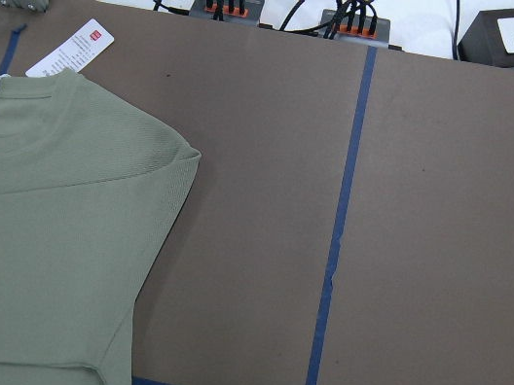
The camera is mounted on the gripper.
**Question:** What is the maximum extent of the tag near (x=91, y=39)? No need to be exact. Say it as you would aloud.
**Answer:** eight centimetres

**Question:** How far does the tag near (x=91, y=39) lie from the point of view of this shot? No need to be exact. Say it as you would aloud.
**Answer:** fifty-one centimetres

